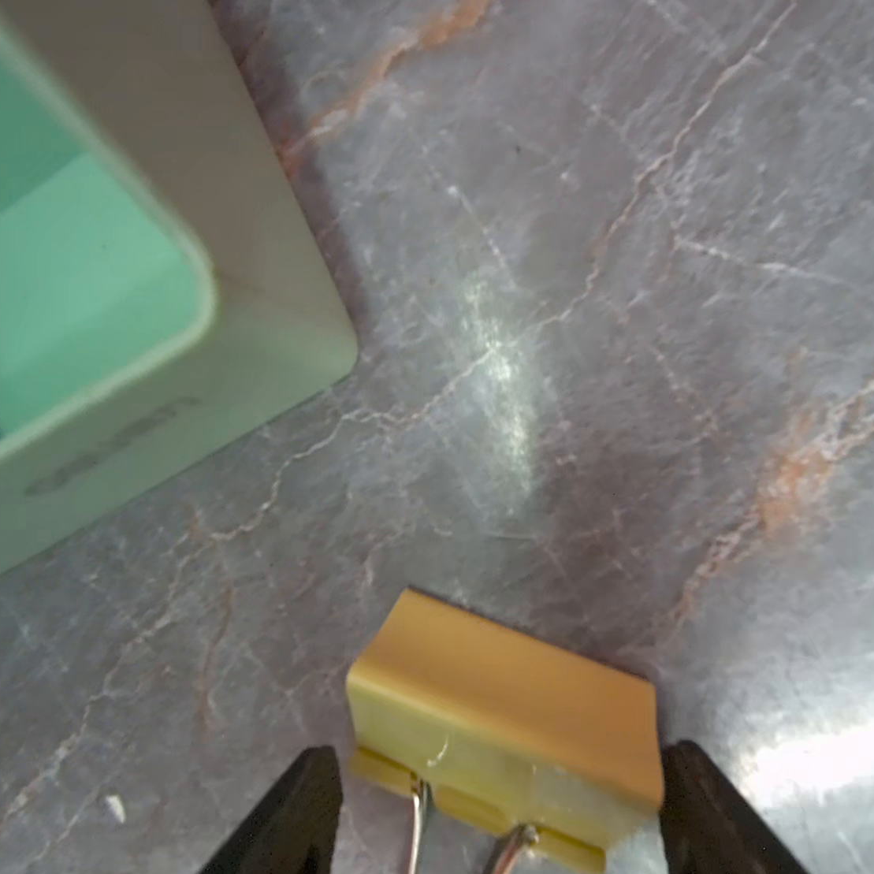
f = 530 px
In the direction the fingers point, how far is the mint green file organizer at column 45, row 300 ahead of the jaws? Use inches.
About 2.0 inches, forward only.
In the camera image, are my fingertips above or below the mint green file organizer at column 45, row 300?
The fingertips appear below the mint green file organizer at column 45, row 300 in the camera image.
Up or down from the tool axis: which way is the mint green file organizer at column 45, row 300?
In gripper coordinates, pointing straight at the mint green file organizer at column 45, row 300 requires the gripper to move up.
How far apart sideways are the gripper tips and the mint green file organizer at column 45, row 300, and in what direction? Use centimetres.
For the mint green file organizer at column 45, row 300: 9.4 centimetres left.
